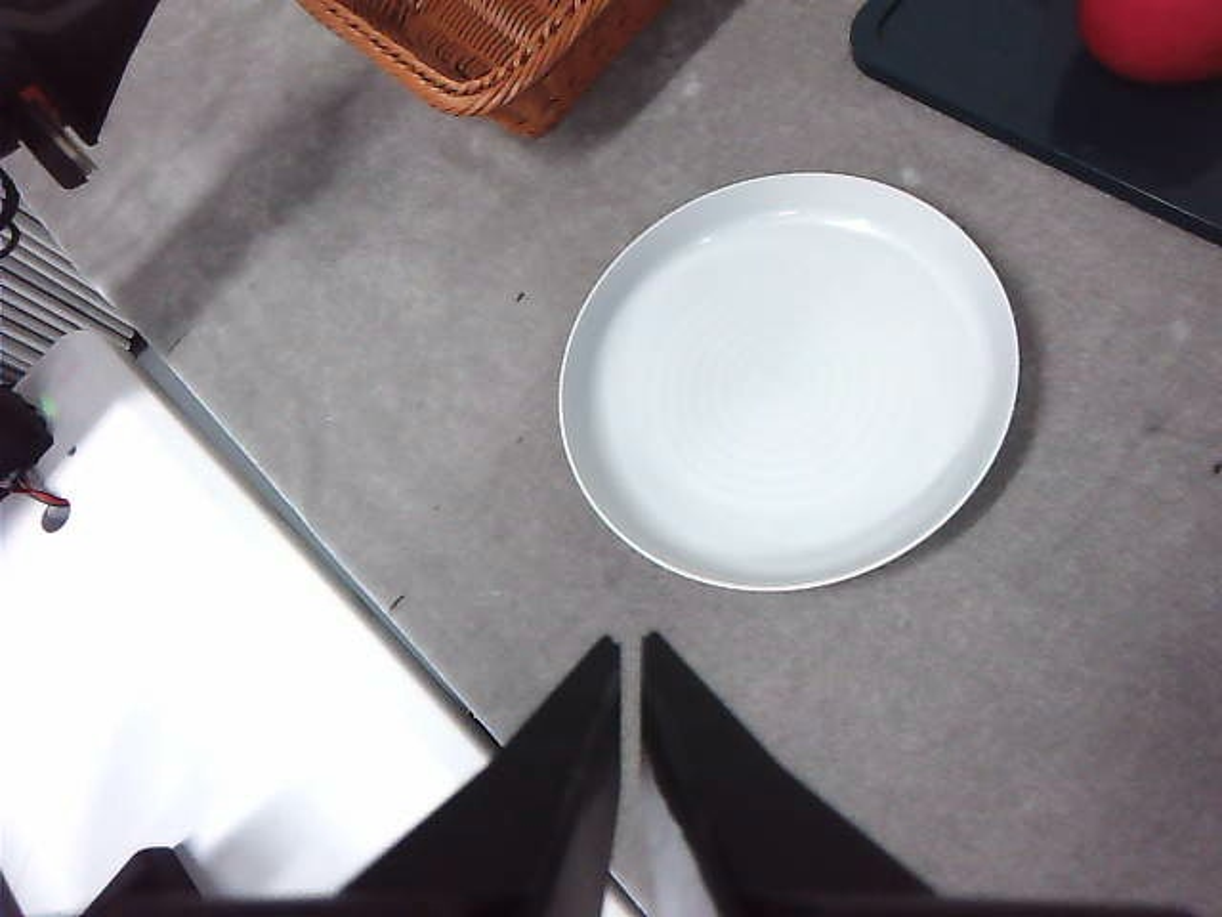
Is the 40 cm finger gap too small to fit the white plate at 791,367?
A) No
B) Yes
A
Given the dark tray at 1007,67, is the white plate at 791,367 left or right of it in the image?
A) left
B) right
A
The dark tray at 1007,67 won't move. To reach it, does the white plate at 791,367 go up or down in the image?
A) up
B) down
A
